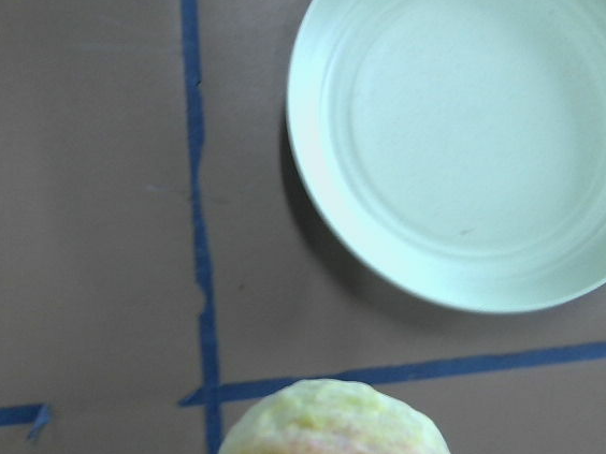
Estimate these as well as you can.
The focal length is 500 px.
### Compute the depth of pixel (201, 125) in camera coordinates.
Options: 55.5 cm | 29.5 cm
29.5 cm

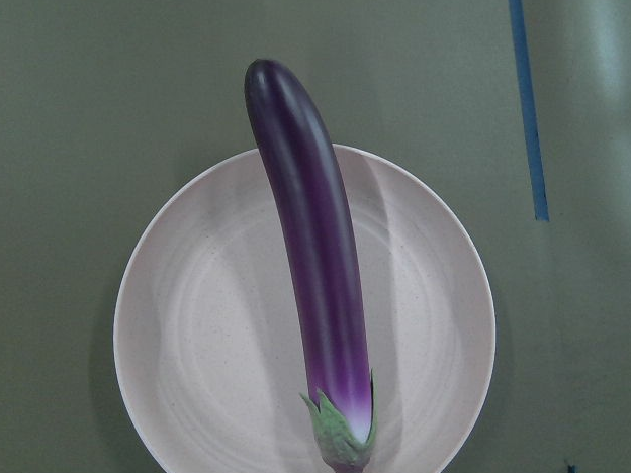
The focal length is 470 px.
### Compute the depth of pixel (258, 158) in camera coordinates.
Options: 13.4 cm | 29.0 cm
29.0 cm

